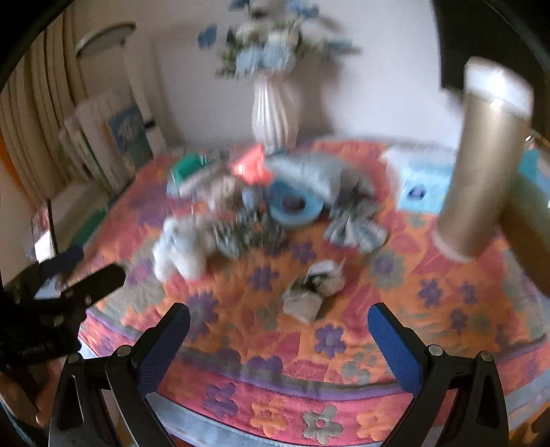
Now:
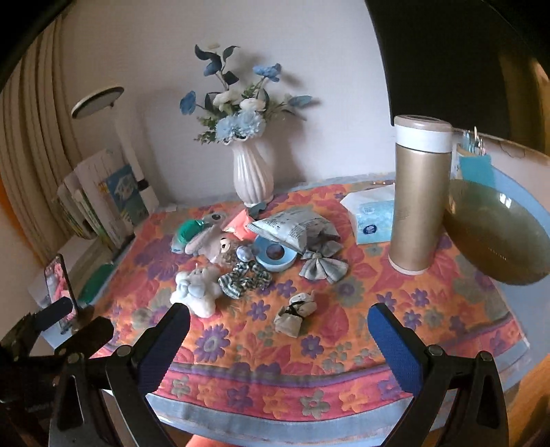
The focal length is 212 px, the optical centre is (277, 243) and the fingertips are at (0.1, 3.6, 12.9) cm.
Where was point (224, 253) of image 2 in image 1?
[227, 197]
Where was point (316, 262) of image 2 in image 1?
[346, 222]
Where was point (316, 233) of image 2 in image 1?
[351, 185]
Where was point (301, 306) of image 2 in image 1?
[323, 281]
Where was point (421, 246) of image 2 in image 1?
[480, 225]
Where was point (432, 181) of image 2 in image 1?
[503, 147]
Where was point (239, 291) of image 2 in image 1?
[239, 248]
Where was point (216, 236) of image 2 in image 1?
[220, 176]
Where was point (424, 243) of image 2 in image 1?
[484, 221]
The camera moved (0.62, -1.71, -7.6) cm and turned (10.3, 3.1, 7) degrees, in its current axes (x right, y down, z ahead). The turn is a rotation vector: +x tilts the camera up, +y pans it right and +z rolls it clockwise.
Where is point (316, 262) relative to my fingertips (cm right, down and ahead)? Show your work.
Match in image 1: (346, 222)
Lens distortion: too large to triangulate
Depth ≈ 29.5 cm
Right of the camera = (x - centre x) * depth / focal length = (316 - 277) * 29.5 / 212 = 5.4 cm
Down from the camera = (y - centre y) * depth / focal length = (262 - 243) * 29.5 / 212 = 2.6 cm
From the fingertips = (right, down, depth) - fingertips = (5.4, 2.6, 29.5) - (0.1, 3.6, 12.9) = (5.3, -1.0, 16.6) cm
Between the fingers? no
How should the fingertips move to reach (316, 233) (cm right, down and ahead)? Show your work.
Match in image 1: (351, 185)
Lens distortion: too large to triangulate
Depth ≈ 30.2 cm
Right of the camera ≈ 5.7 cm
Down from the camera ≈ -1.5 cm
From the fingertips = (right, down, depth) - fingertips = (5.7, -1.5, 30.2) - (0.1, 3.6, 12.9) = (5.6, -5.1, 17.3) cm
Between the fingers? no
